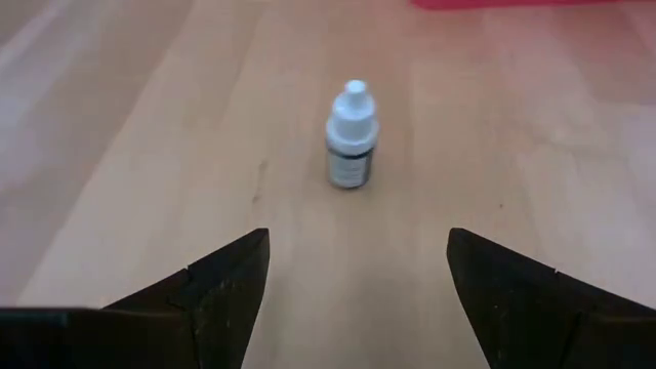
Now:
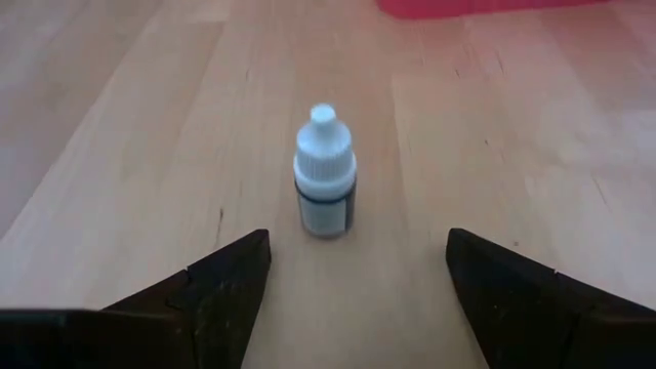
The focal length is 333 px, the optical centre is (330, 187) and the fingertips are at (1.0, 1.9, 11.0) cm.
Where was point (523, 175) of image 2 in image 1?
[516, 151]
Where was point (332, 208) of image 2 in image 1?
[355, 162]
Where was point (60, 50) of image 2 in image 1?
[123, 22]
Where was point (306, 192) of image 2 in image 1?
[336, 147]
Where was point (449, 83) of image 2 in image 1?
[463, 70]
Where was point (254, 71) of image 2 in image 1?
[293, 49]
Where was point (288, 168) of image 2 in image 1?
[320, 132]
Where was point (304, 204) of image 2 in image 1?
[332, 158]
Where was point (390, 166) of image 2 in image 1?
[404, 136]
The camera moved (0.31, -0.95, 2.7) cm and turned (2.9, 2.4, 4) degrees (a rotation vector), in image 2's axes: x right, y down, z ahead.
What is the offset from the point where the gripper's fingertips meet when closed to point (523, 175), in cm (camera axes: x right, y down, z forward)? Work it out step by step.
In image 1: (516, 151)
Lens distortion: small
Corrected for the turn = (516, 151) rotated by (-2.9, -2.4, -4) degrees = (495, 157)
Shift in x = 495 − 523 = -28 px
Pixels from centre = 495 − 330 = 165 px
Depth = (focal length × move right − pixels from centre × move ahead) ÷ shift = (333 × 0.31 − 165 × 2.7) ÷ (-28) = (103.23 − 445.5) ÷ (-28) = -342.27 ÷ (-28) = 12.2 cm
Right of the camera = (x − centre x) × depth ÷ focal length = (523 − 330) × 12.2 ÷ 333 = 7.1 cm
Down from the camera = (y − centre y) × depth ÷ focal length = (175 − 187) × 12.2 ÷ 333 = -0.4 cm
From the fingertips = (right, down, depth) − fingertips = (7.1, -0.4, 12.2) − (1.0, 1.9, 11.0) = (6.1, -2.3, 1.2) cm
Would closing now pinch that exact spot? no
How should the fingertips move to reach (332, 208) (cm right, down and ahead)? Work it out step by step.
In image 1: (355, 162)
Lens distortion: small
Corrected for the turn = (355, 162) rotated by (-2.9, -2.4, -4) degrees = (340, 178)
Shift in y = 178 − 208 = -30 px
Pixels from centre = 178 − 187 = -9 px
Depth = (focal length × move down − pixels from centre × move ahead) ÷ shift = (333 × (-0.95) − (-9) × 2.7) ÷ (-30) = (-316.35 − (-24.3)) ÷ (-30) = -292.05 ÷ (-30) = 9.7 cm
Right of the camera = (x − centre x) × depth ÷ focal length = (332 − 330) × 9.7 ÷ 333 = 0.1 cm
Down from the camera = (y − centre y) × depth ÷ focal length = (208 − 187) × 9.7 ÷ 333 = 0.6 cm
From the fingertips = (right, down, depth) − fingertips = (0.1, 0.6, 9.7) − (1.0, 1.9, 11.0) = (-0.9, -1.3, -1.3) cm
Would closing now pinch that exact spot? maybe
